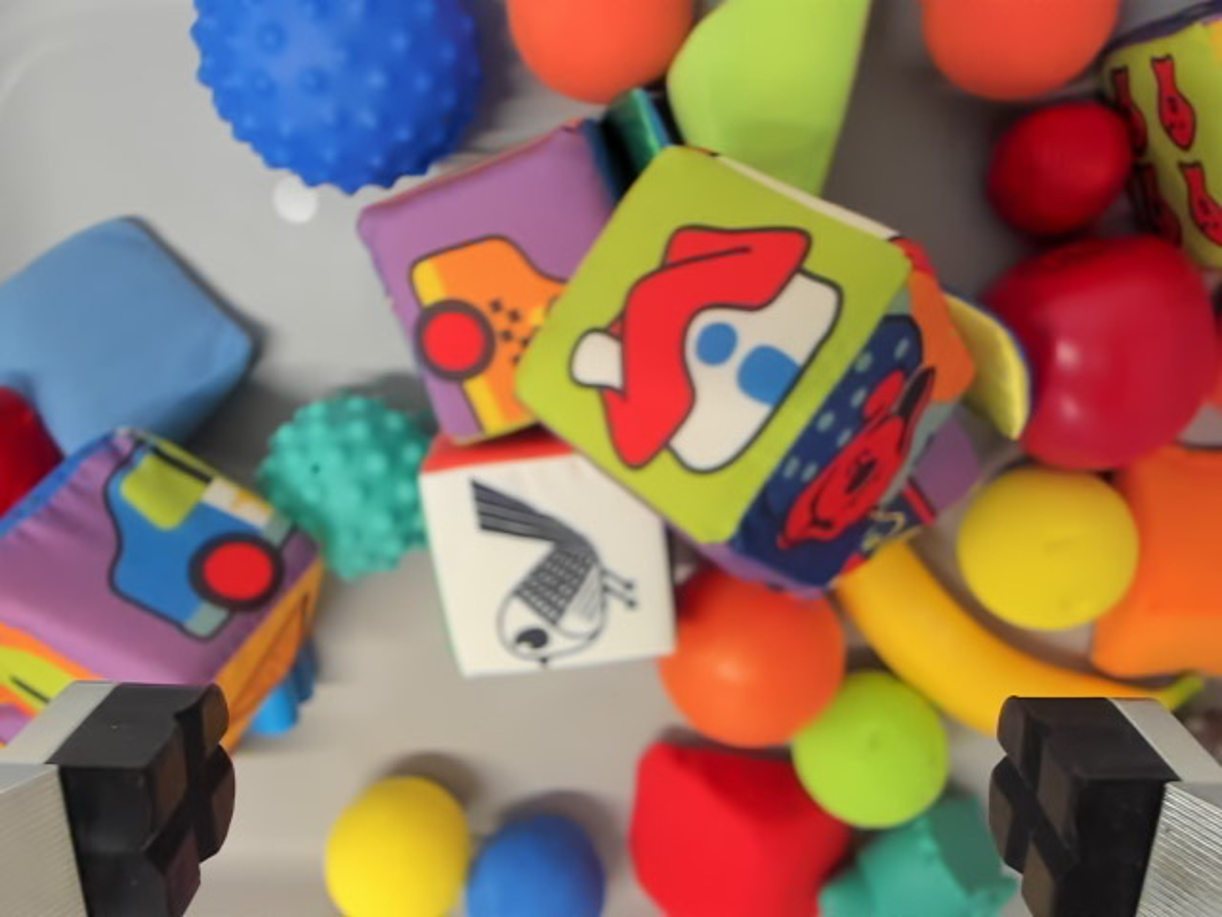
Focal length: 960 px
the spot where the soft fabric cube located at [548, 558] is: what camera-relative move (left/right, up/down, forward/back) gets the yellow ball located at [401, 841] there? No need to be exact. right: 0.07 metres, up: 0.12 metres, back: 0.08 metres
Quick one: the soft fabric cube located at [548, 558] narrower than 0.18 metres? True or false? true
